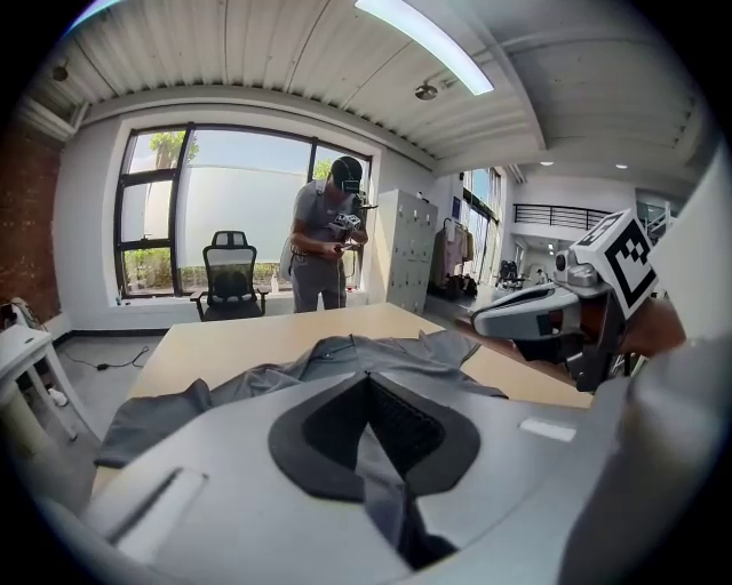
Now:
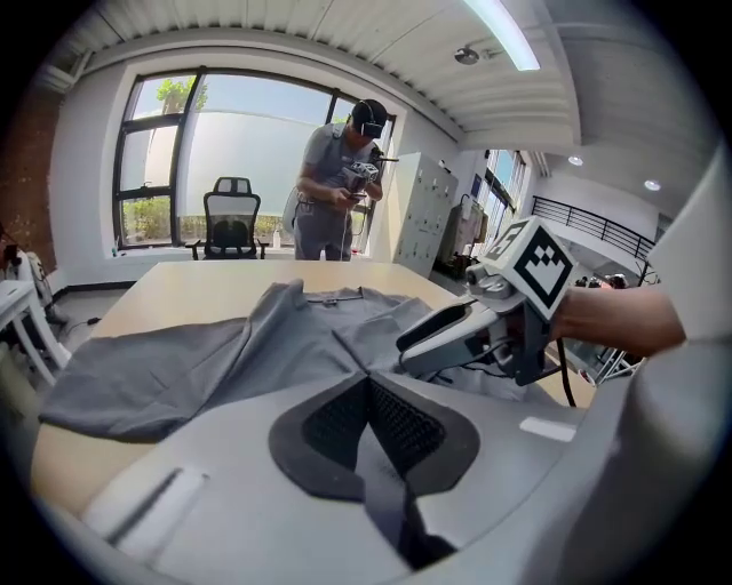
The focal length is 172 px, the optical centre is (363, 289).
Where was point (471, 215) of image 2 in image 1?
[456, 236]
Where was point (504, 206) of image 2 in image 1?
[487, 220]
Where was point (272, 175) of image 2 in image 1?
[264, 223]
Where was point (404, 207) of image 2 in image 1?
[390, 242]
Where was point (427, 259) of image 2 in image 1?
[420, 286]
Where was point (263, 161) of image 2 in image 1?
[256, 212]
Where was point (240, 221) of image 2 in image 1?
[239, 271]
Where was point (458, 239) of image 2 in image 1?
[447, 261]
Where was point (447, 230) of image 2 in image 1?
[435, 255]
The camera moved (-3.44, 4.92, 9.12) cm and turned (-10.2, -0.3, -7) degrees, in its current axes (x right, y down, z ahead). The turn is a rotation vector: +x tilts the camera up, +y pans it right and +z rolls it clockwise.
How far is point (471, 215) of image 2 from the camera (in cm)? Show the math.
Same point in image 1: (456, 236)
Lens distortion: too large to triangulate
Depth by eye ≈ 279.7 cm
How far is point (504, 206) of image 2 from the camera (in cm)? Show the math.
Same point in image 1: (487, 220)
Lens distortion: too large to triangulate
Depth by eye ≈ 434.8 cm
